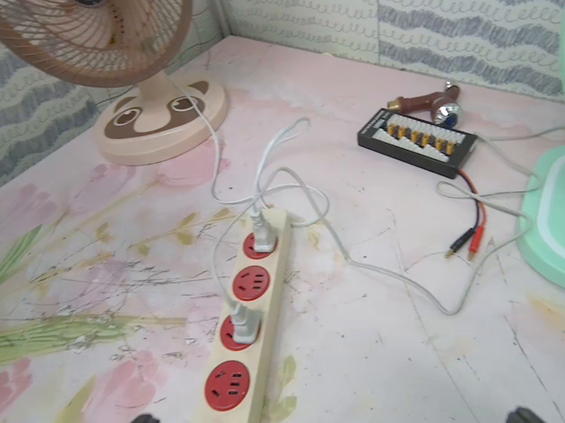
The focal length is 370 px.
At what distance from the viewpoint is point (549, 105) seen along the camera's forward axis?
482mm

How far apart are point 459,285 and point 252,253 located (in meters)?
0.21

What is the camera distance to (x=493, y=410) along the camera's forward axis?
0.27 meters

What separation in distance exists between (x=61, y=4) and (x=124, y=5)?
0.216 feet

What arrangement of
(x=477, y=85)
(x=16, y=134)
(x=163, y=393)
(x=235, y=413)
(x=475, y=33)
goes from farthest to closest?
(x=16, y=134) > (x=477, y=85) > (x=475, y=33) > (x=163, y=393) > (x=235, y=413)

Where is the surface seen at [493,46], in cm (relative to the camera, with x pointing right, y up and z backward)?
(32.0, 23.4, -52.5)

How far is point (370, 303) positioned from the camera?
350 mm

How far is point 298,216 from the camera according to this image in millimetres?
447

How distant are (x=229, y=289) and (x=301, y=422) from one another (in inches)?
5.13

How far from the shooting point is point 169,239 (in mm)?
471

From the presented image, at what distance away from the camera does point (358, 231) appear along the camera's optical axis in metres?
0.41

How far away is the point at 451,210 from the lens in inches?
15.80

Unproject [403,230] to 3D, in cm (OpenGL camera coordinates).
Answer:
(13.8, -2.0, -39.8)

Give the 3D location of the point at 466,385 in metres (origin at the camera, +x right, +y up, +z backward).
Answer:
(0.152, -0.133, -0.282)

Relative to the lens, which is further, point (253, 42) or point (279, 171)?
point (253, 42)

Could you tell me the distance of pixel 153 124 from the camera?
60.1 cm

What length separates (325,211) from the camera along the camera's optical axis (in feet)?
1.45

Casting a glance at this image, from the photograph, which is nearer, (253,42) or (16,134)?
(16,134)

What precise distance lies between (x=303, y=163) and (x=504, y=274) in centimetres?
28.3

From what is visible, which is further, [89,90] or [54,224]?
[89,90]

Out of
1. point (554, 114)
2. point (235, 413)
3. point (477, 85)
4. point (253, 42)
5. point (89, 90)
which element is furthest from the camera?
point (253, 42)

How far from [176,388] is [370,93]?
0.48 metres

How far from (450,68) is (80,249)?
0.60 metres
